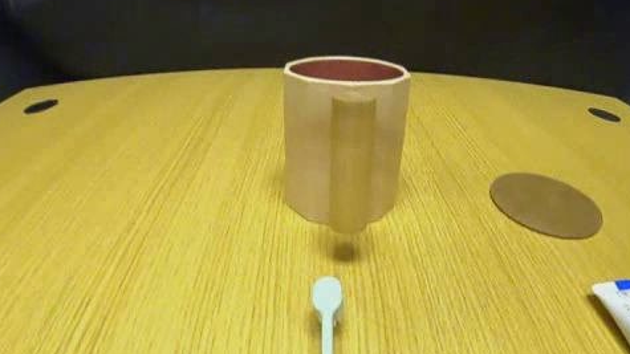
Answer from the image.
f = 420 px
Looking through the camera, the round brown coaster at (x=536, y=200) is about 29.7 centimetres away.
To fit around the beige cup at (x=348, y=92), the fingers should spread 6.8 centimetres.
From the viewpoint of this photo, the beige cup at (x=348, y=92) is 20.1 centimetres away.
